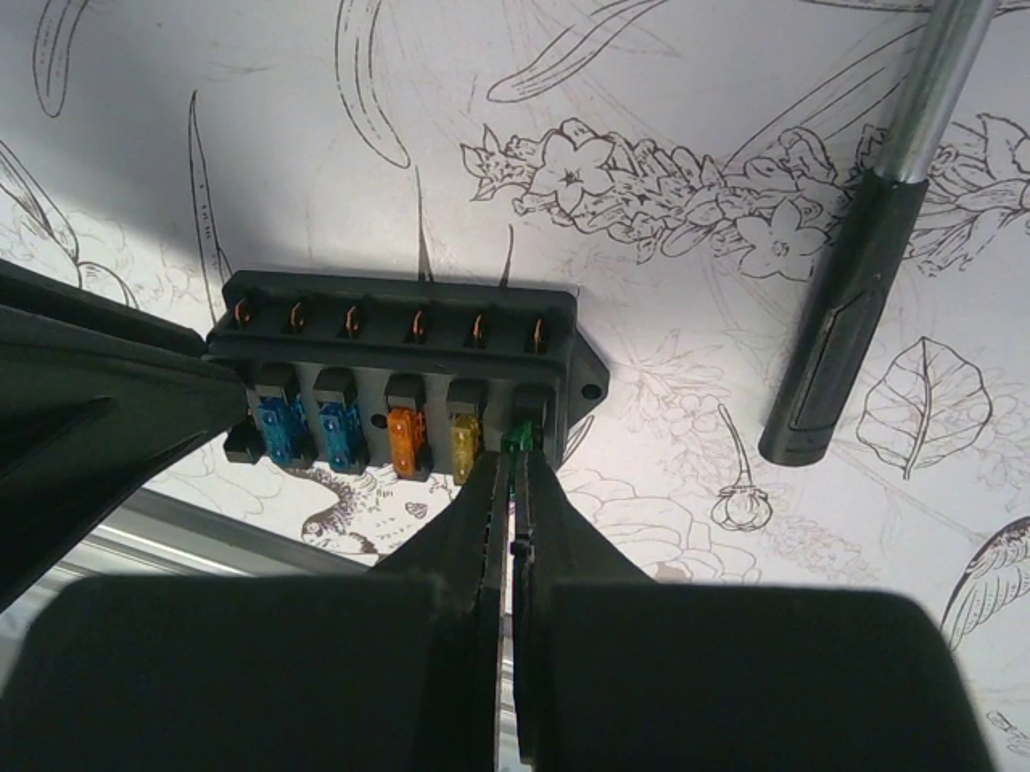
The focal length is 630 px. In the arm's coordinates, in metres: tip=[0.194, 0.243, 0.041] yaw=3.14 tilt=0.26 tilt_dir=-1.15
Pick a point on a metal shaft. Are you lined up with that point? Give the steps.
Metal shaft: pixel (956, 28)
Where the gripper would land: (502, 436)
Offset right in the image ≈ 0.080 m
Offset up in the image ≈ 0.088 m
Image right, in the arm's axes = (cos(yaw), sin(yaw)) = (cos(3.14), sin(3.14)) = (-1.000, 0.002)
Image up, in the arm's axes = (-sin(yaw), cos(yaw)) = (-0.002, -1.000)
Move = offset right × image right + offset up × image up = 0.080 × (-1.000, 0.002) + 0.088 × (-0.002, -1.000) = (-0.080, -0.088) m
New position = tip + move = (0.194, 0.243) + (-0.080, -0.088) = (0.114, 0.155) m
Length of the move = √((-0.080)² + (-0.088)²) = 0.119 m
Lined up (within 0.02 m)? 0.119 ≥ 0.02, so no
